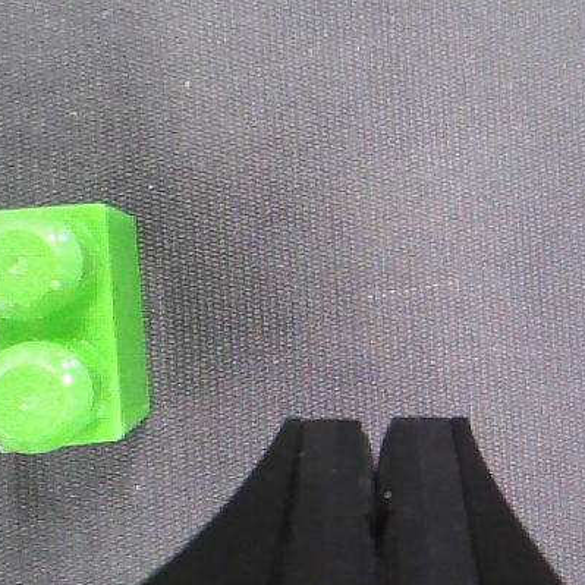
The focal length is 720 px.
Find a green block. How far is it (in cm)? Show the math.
Position in the image: (52, 271)
Endpoints: (48, 207), (65, 444)
Size in pixels = sqrt((65 - 48)^2 + (444 - 207)^2) = 238 px
True size: about 5.8 cm
Depth = focal length * true size / size in pixels = 720 * 5.8 / 238 = 17.5 cm
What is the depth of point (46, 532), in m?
0.22
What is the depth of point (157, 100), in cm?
22.5
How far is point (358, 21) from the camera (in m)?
0.23
